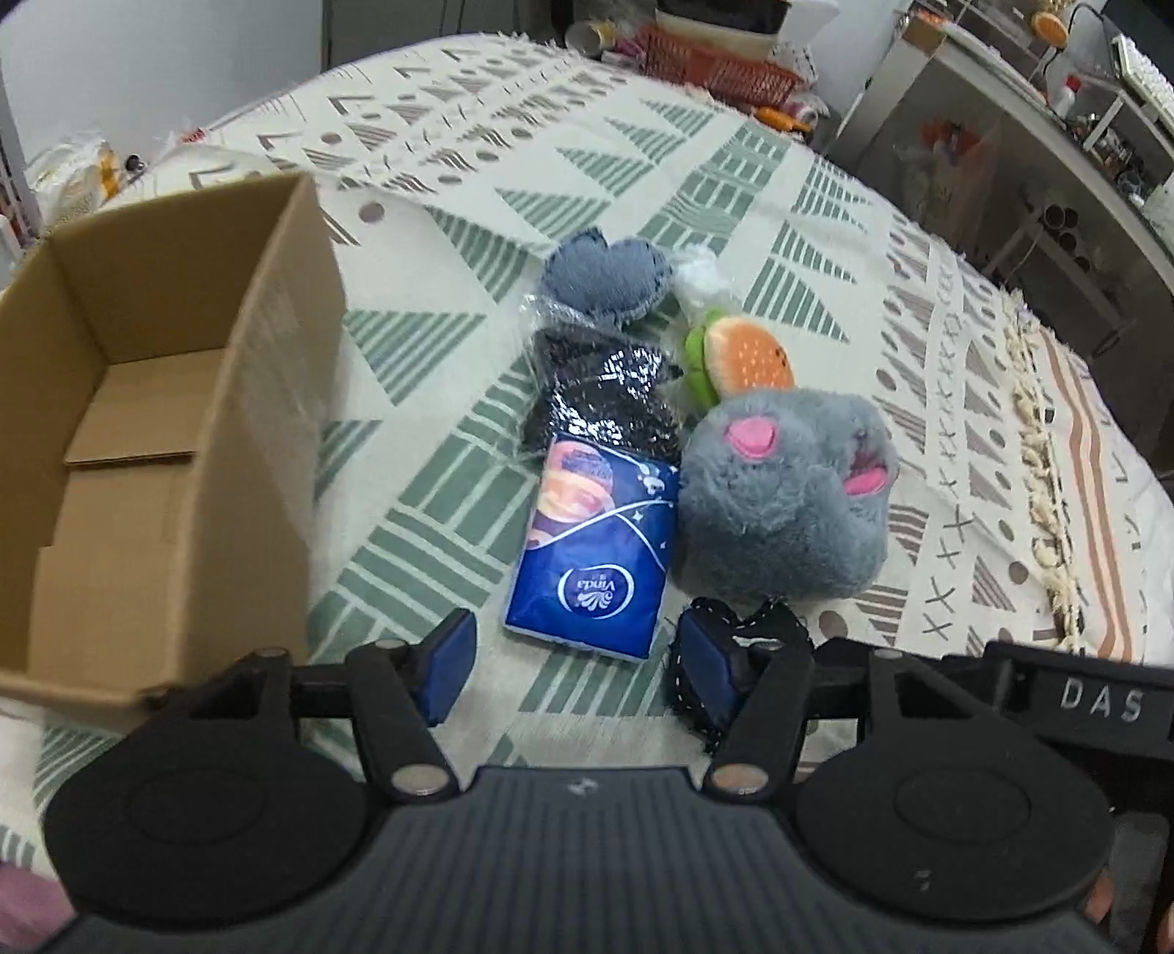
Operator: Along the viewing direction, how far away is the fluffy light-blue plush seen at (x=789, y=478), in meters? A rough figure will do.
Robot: roughly 0.15 m
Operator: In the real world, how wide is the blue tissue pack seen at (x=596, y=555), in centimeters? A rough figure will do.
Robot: roughly 5 cm
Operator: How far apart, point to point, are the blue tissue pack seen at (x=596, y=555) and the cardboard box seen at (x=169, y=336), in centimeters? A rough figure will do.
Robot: roughly 23 cm
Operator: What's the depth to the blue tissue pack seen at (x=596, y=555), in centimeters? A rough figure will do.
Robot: roughly 18 cm
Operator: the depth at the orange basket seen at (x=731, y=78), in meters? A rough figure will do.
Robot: roughly 0.47 m
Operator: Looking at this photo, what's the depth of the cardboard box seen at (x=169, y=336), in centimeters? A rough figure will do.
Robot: roughly 20 cm
